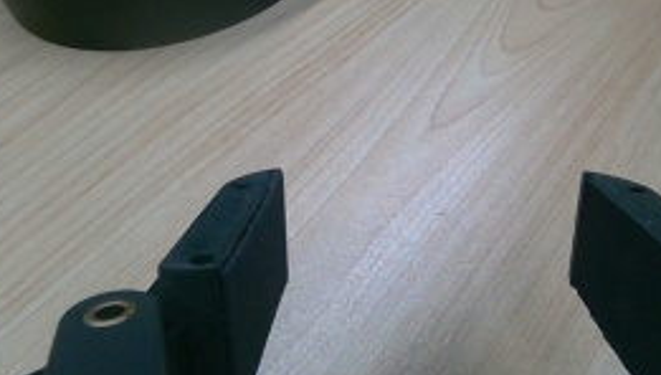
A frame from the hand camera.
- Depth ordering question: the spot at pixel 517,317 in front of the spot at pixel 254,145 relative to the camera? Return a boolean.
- True
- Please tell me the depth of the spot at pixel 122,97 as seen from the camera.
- 20.3 cm
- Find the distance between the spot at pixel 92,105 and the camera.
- 20.3 cm
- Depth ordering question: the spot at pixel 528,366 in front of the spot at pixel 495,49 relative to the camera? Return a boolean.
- True
